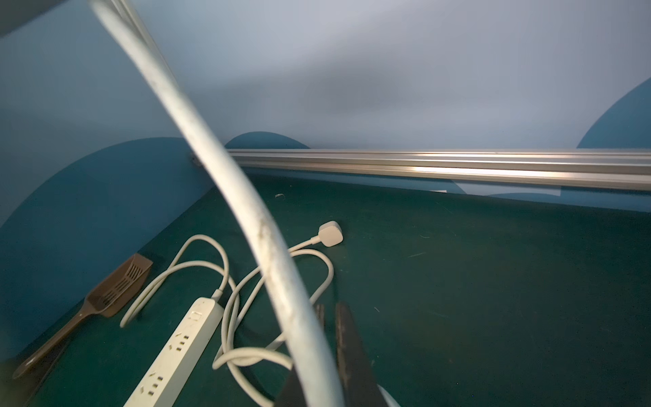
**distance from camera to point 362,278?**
Around 0.319 m

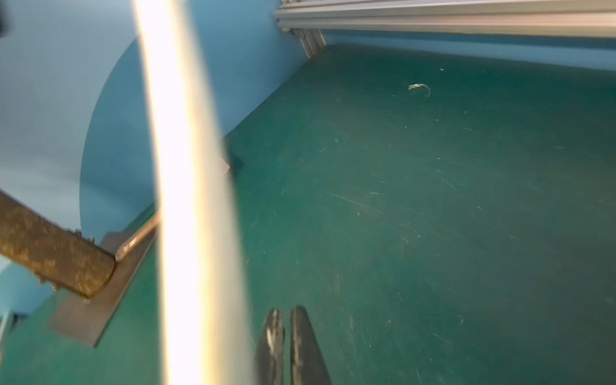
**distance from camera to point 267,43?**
Around 0.536 m

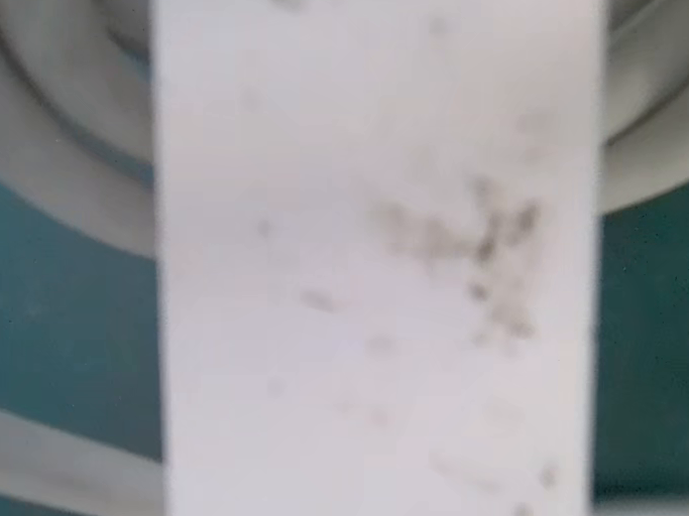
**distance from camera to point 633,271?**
Around 0.083 m

